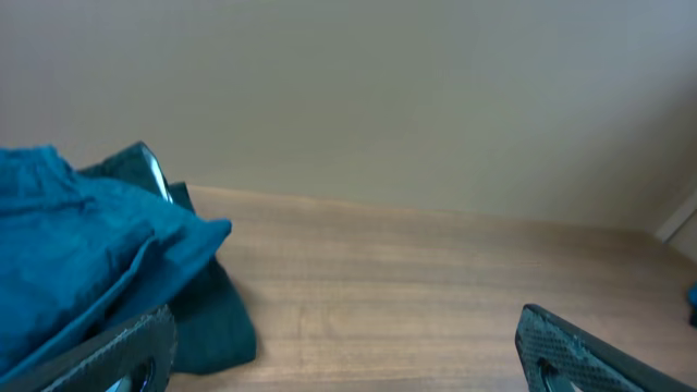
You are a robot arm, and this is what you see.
how about the point at (576, 50), is it farther than 0.9 m from the camera
Return a boolean.
Answer: False
Could you estimate how far the point at (184, 332) is from the camera in m? Tell me briefly.
Answer: Around 0.322 m.
What's the depth of the point at (198, 193) in this frame in m? Tell me briefly.
Answer: About 0.617 m from the camera.
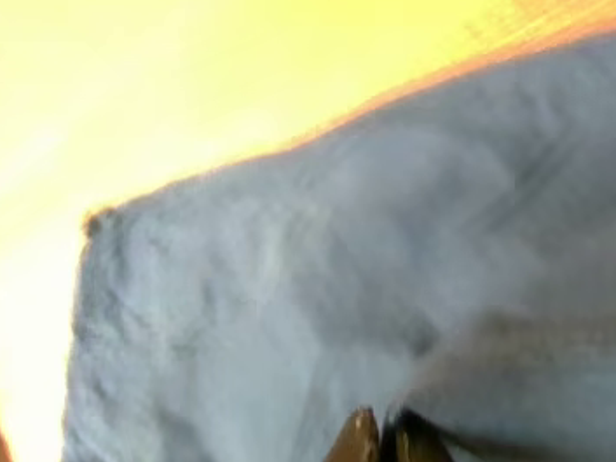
how about the point at (11, 288), is it farther than 0.2 m from the camera
Return a boolean.
Answer: True
Could you estimate how far the point at (512, 166) is from the camera in m? Tell me briefly.
Answer: Around 0.249 m.
What's the depth of the point at (358, 387) in this frame in m? Tell me briefly.
Answer: About 0.298 m from the camera.
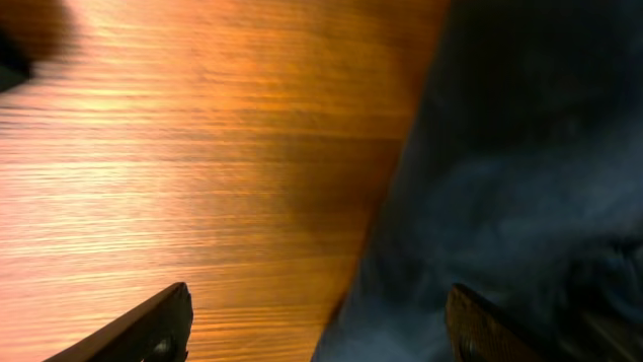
how about the point at (65, 21), is it farther than 0.08 m from the camera
Return a boolean.
Answer: True
Could you estimate how far the point at (443, 186) is from the camera in m? Tell me briefly.
Answer: Around 0.188 m.
What's the depth of the point at (321, 312) in this frame in m? Tell me briefly.
Answer: About 0.224 m from the camera.
